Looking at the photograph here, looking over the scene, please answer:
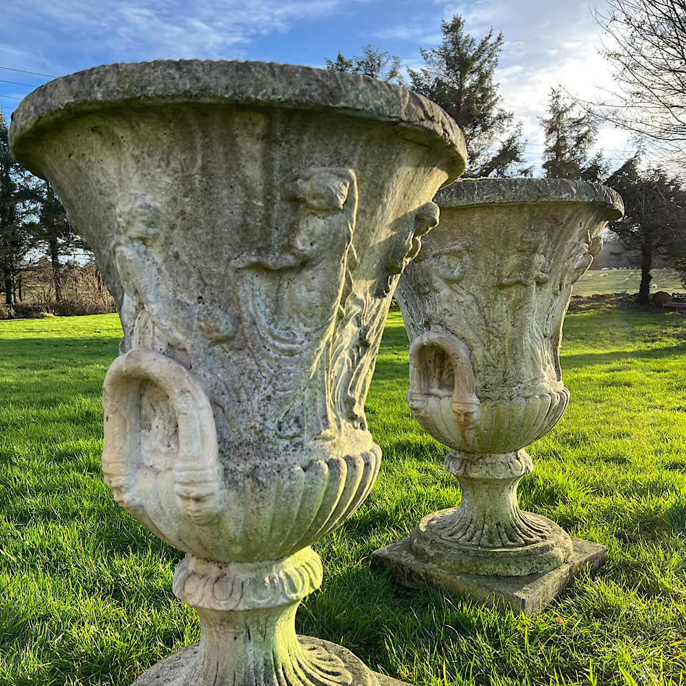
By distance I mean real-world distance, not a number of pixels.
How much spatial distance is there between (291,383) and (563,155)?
21.1 meters

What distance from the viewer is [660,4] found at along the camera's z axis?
9.70 m

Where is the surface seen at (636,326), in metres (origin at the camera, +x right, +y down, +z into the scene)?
(7.47, -0.41, 15.10)

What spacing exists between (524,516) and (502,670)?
99 centimetres

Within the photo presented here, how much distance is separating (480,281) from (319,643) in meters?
1.58

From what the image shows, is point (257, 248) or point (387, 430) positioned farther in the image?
point (387, 430)

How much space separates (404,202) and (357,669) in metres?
1.48

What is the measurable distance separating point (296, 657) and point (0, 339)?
45.2 ft

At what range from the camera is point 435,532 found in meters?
2.99

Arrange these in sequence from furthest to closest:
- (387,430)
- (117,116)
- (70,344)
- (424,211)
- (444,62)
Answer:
(444,62) → (70,344) → (387,430) → (424,211) → (117,116)

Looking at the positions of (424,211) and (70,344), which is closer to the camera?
(424,211)

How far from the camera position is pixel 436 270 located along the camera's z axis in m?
2.61

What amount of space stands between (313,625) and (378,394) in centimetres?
477

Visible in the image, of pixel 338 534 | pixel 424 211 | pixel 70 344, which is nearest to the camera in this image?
pixel 424 211

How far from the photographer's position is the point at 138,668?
2.20 meters

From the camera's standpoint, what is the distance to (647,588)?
2.71 metres

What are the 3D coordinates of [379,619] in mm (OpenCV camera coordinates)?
(154, 1163, 2492)

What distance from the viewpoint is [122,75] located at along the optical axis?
1234 mm

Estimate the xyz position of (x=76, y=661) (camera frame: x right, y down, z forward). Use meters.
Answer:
(-1.00, 1.19, 2.22)

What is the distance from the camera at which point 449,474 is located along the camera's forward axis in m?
4.29

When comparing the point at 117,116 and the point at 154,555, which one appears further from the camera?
the point at 154,555

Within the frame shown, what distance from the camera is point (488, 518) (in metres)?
2.92

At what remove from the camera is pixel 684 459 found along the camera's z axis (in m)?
4.62
